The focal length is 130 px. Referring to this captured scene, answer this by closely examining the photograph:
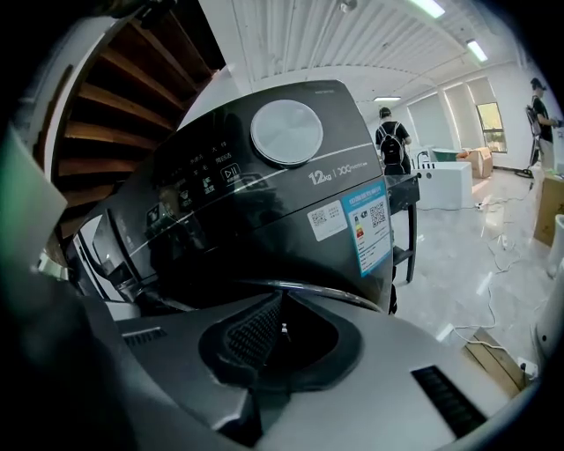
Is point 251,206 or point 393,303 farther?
point 393,303

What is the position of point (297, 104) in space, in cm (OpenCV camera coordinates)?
(1.2, -11.2, 9.6)

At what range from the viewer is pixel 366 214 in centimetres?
14.2

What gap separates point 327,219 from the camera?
13.7 cm

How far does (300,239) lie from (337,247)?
4.6 centimetres

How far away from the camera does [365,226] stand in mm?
145

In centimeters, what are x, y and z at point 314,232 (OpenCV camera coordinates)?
(3.2, 0.6, 13.9)

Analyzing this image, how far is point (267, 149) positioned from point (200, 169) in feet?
0.232

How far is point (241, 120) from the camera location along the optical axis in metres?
0.107

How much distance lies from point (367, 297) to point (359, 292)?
2.4 cm

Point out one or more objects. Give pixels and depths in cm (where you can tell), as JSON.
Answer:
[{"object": "door", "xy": [304, 289]}, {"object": "control panel", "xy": [203, 181], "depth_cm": 11.7}]

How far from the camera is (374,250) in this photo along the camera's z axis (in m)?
0.156

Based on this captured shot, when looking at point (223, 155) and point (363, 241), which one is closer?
point (223, 155)

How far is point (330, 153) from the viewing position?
121 millimetres

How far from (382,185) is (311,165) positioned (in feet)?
0.310

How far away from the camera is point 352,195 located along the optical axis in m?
0.135

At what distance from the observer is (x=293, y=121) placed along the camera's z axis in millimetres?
99
